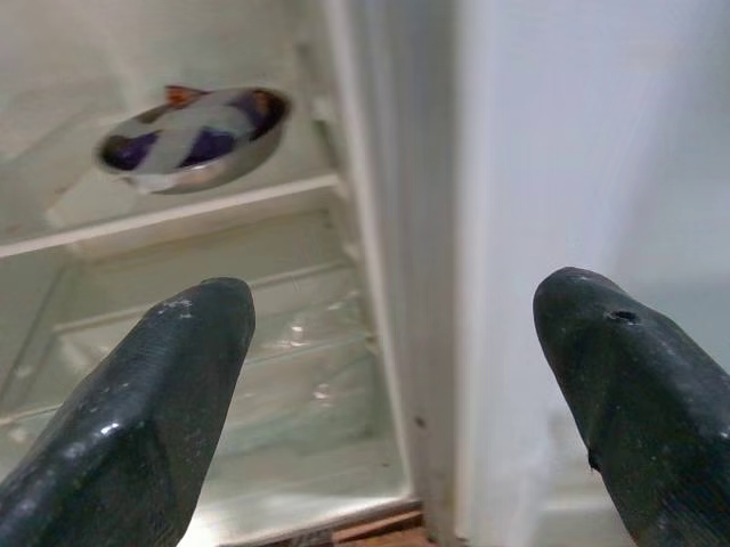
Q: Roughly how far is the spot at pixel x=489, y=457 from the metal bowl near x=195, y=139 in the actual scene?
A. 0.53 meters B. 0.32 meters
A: B
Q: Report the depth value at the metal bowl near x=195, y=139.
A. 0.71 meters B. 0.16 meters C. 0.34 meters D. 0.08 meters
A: C
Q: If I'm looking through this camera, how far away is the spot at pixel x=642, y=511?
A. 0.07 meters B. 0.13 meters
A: A
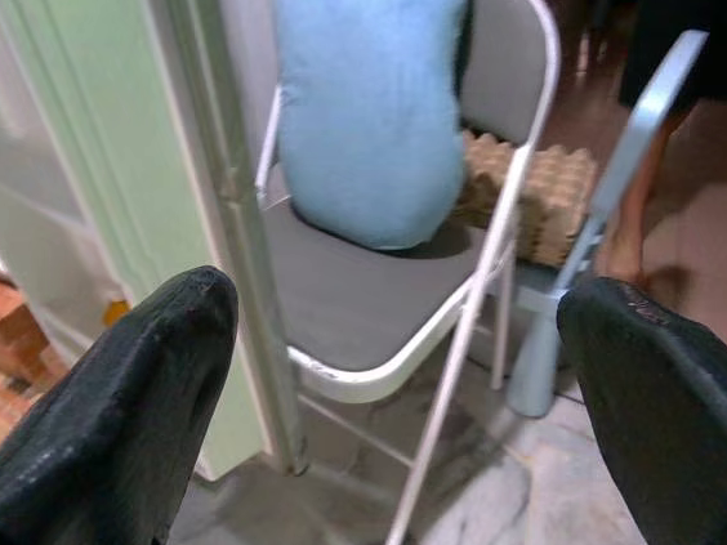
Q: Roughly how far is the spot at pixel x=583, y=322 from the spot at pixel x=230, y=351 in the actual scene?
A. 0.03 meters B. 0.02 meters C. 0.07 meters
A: C
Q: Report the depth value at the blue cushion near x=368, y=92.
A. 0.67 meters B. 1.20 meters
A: A
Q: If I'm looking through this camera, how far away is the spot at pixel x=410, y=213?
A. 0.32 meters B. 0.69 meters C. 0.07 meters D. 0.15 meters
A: B
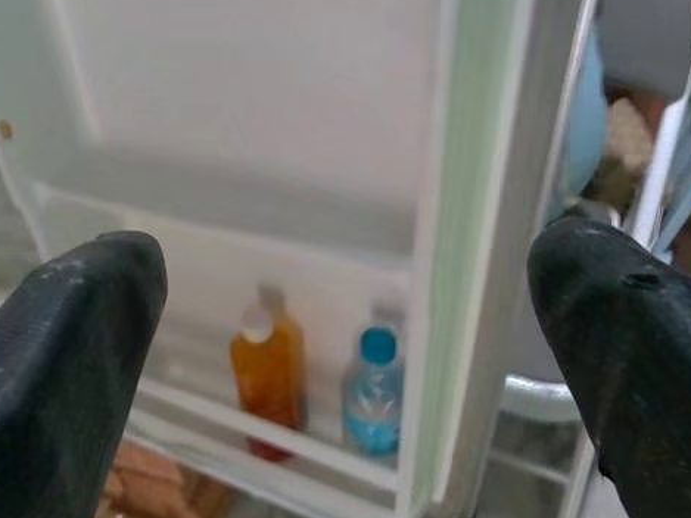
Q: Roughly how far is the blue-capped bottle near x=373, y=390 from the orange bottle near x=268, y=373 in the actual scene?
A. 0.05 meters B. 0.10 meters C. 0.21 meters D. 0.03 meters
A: B
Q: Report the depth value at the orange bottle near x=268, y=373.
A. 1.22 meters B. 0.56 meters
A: B
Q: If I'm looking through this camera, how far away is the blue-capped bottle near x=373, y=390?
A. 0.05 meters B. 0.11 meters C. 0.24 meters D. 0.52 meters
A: D
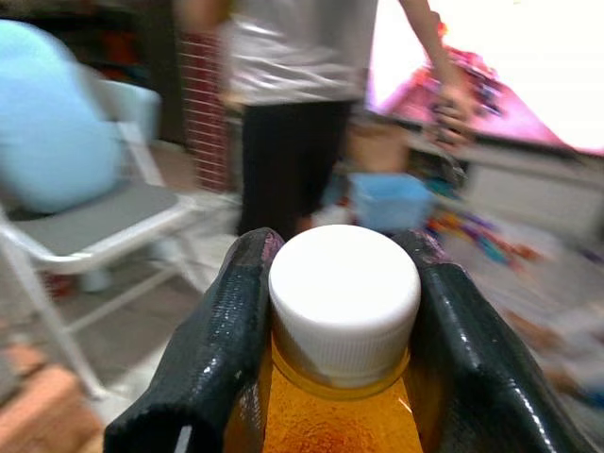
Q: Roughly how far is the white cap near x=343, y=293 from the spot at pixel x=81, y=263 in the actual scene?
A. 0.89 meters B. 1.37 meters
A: A
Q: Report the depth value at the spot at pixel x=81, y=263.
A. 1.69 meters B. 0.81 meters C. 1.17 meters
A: B
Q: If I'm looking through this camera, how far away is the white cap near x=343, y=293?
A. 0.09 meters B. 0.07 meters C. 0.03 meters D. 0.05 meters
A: B
